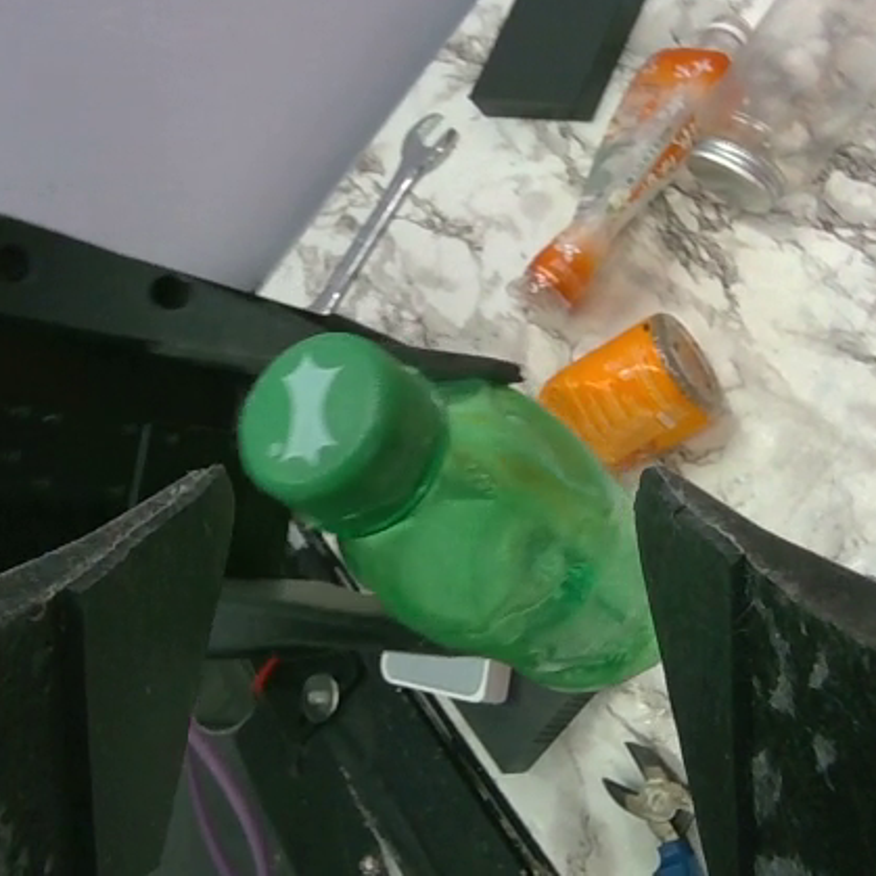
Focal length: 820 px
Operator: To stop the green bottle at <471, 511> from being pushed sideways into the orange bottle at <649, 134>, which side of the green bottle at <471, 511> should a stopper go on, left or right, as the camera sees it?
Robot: right
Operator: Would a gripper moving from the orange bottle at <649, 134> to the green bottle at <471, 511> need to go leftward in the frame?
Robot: yes
